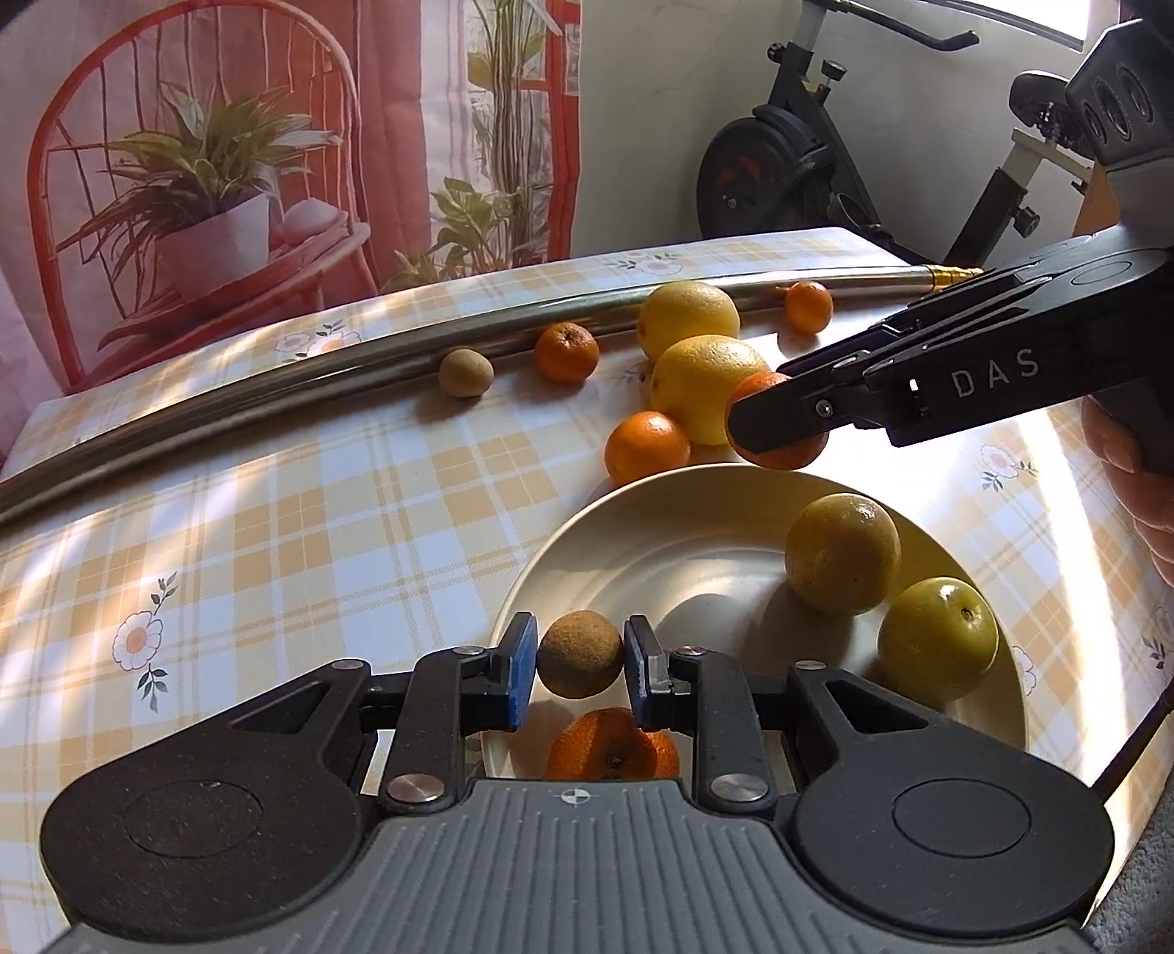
Input: Of the tiny orange fruit near <564, 349> and the small brown round fruit near <580, 650>, is the tiny orange fruit near <564, 349> the one that isn't nearer the camera?
(A) yes
(B) no
Output: A
Input: Which of the tiny orange fruit near <564, 349> or the small brown round fruit near <580, 650> survives longer if the picture is cropped downward from its top?
(A) the small brown round fruit
(B) the tiny orange fruit
Output: A
Input: If someone denied that the tiny orange fruit near <564, 349> is farther from the camera than the small brown round fruit near <580, 650>, would they be right or wrong?
(A) wrong
(B) right
Output: A
